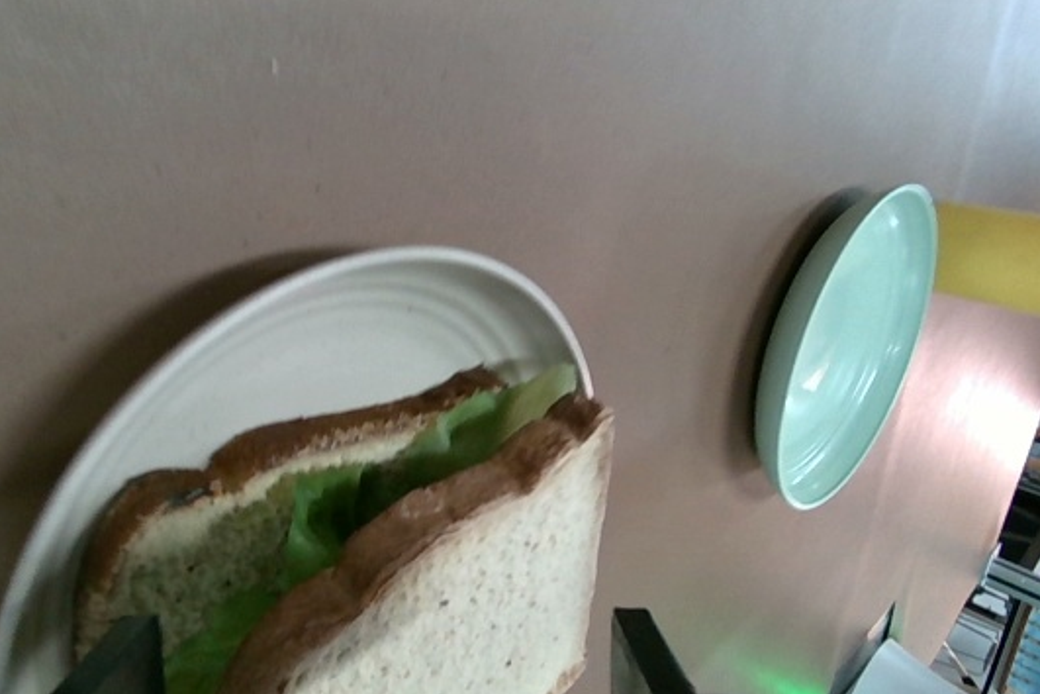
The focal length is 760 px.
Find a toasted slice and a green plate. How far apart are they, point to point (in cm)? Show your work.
Toasted slice: pixel (390, 681), depth ≈ 18.0 cm
Green plate: pixel (845, 338), depth ≈ 47.8 cm
Offset in the image plane ≈ 28.1 cm
Depth offset = 47.8 − 18.0 = 29.8 cm
Distance = √(offset in the image plane² + depth offset²) = √(28.1² + 29.8²) = 41.0 cm
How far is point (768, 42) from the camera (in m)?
0.33
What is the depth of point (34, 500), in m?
0.17
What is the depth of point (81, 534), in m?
0.17
